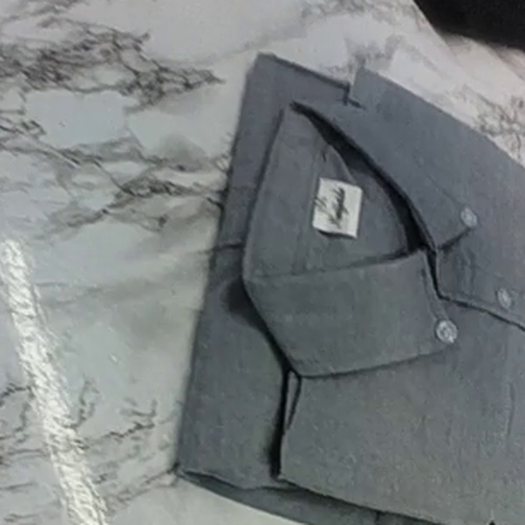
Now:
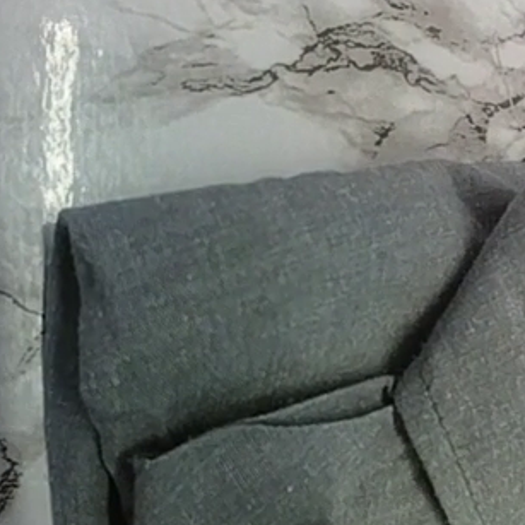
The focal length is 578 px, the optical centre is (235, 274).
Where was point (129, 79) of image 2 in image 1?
[47, 228]
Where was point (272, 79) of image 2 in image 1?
[104, 213]
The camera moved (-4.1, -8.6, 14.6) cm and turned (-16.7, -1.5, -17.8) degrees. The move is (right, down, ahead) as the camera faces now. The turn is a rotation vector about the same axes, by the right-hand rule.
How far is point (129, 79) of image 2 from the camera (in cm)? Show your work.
Same point in image 1: (47, 228)
Lens distortion: too large to triangulate
Estimated depth ≈ 10.2 cm
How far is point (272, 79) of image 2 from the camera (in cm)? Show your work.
Same point in image 1: (104, 213)
Lens distortion: too large to triangulate
Estimated depth ≈ 11.5 cm
